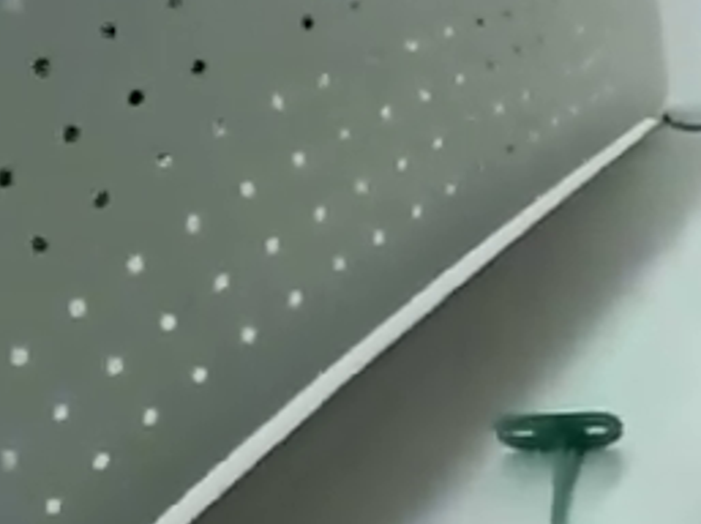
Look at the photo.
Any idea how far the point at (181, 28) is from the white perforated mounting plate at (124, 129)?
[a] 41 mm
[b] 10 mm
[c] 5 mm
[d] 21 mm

a

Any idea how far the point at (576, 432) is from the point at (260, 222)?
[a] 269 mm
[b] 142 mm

b

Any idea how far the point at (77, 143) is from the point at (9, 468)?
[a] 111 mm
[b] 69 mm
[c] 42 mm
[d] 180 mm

a

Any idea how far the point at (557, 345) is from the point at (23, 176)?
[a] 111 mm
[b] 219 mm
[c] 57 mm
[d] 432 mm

b

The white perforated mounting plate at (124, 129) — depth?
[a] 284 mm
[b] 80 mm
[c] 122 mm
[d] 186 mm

d

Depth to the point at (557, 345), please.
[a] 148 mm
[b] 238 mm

b

